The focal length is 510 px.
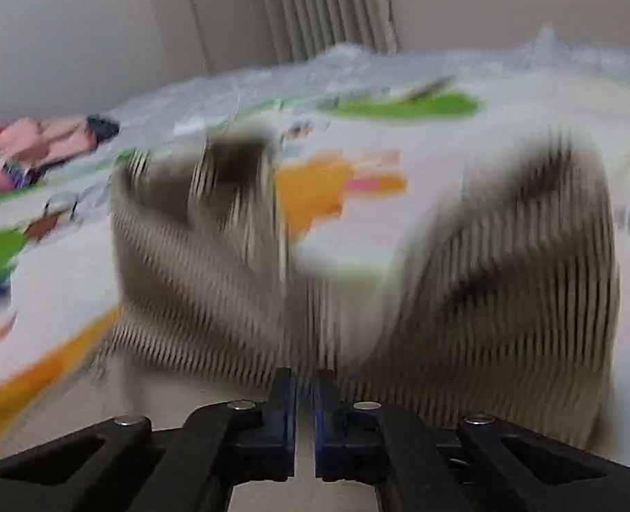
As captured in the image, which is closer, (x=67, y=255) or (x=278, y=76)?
(x=67, y=255)

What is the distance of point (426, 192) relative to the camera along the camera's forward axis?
1.458ft

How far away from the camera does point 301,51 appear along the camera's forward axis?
2.31 metres

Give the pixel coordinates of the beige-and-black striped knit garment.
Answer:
(500, 275)

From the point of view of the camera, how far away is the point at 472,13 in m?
1.91

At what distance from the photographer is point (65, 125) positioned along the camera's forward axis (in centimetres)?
110.5

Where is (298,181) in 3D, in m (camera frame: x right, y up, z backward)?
(-0.016, 0.076, -0.520)

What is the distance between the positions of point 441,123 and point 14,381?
551 mm

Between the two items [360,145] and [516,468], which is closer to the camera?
[516,468]

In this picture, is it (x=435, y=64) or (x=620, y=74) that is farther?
(x=435, y=64)

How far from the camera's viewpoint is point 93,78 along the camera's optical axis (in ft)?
5.60

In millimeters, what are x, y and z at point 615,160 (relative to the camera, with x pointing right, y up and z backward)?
(290, 93, -429)

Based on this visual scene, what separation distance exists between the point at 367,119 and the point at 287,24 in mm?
1824

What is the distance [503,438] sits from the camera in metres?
0.08

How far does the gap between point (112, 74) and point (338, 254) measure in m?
1.74

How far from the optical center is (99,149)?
3.396 feet

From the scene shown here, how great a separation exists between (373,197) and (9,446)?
0.35m

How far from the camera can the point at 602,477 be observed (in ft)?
0.21
